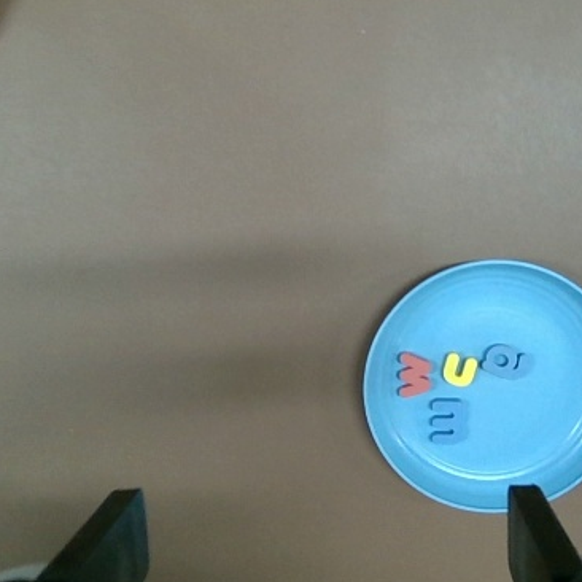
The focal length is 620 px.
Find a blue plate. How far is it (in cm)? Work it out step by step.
Location: (495, 387)
Edges: (496, 261), (496, 511)
Size in pixels = 511 - 261 = 250 px
Actual size ≈ 19.6 cm
Depth = focal length * actual size / size in pixels = 620 * 19.6 / 250 = 48.6 cm
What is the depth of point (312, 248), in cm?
48.0
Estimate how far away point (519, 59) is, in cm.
45.5
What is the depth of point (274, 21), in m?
0.460
